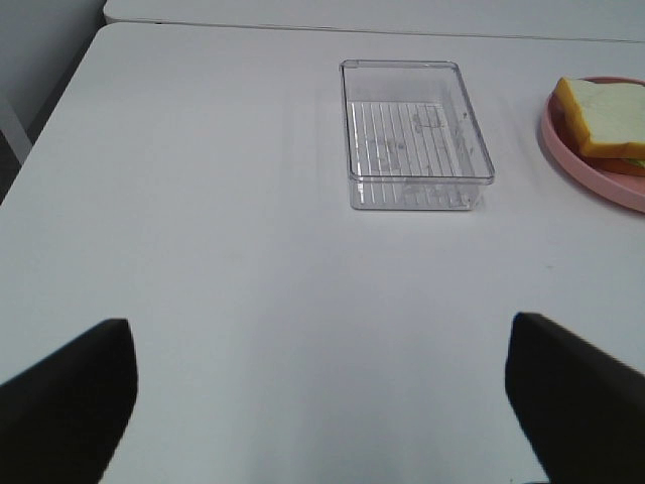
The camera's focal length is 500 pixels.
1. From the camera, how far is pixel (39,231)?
Approx. 44.8 cm
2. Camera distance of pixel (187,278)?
Approx. 42.2 cm
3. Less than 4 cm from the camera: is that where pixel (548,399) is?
No
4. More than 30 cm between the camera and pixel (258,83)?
Yes
